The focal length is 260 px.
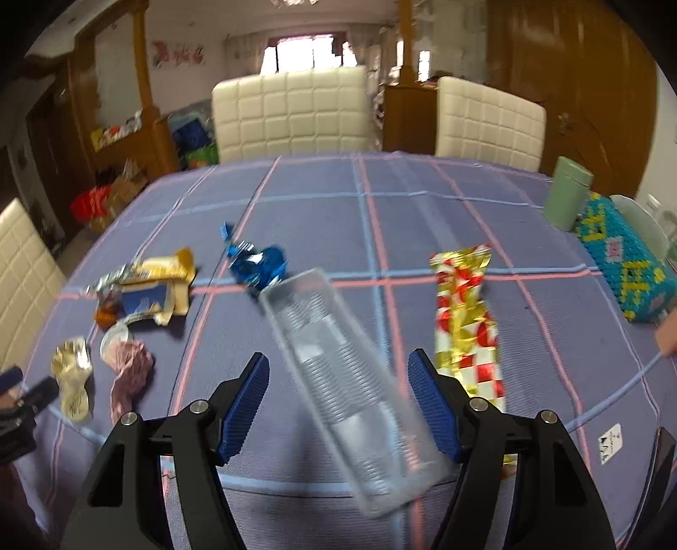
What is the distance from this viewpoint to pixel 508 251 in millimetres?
262

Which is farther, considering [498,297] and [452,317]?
[498,297]

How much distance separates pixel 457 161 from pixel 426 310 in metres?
0.435

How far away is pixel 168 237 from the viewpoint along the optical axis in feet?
0.986

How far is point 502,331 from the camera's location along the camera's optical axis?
188 millimetres

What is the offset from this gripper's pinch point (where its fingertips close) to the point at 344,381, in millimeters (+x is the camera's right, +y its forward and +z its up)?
(3, 39, -27)

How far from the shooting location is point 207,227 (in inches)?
12.18

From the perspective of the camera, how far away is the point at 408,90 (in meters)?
1.344

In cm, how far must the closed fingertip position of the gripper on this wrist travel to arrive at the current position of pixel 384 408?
5.6

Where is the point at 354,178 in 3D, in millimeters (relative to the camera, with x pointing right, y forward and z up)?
(26, 392, 174)

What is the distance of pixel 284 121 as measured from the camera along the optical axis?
0.545m

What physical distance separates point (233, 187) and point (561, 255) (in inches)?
20.30

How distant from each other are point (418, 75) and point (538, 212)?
172.3cm

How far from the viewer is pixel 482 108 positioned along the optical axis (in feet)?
1.723

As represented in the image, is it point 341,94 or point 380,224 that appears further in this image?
point 341,94

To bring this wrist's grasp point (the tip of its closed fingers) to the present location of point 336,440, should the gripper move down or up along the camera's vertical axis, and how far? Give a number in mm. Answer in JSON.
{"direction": "down", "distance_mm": 58}

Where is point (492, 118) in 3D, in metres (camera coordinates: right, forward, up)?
(0.447, 0.540, 0.490)

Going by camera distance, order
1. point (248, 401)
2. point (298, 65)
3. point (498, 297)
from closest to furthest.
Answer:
point (248, 401) → point (498, 297) → point (298, 65)

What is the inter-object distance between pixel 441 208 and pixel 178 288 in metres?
0.330

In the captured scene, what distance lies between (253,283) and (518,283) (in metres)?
0.260

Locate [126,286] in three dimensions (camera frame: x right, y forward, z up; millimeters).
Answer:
(-202, 186, 1)

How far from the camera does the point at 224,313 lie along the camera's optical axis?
211 mm

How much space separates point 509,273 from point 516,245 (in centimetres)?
6.7

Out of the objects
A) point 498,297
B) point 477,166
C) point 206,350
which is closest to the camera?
point 206,350

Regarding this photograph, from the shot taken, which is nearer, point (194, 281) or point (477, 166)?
point (194, 281)

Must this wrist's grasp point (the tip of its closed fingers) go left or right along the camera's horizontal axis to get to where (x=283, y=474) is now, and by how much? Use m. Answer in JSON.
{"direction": "left", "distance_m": 0.034}

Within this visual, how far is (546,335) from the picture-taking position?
0.180 metres
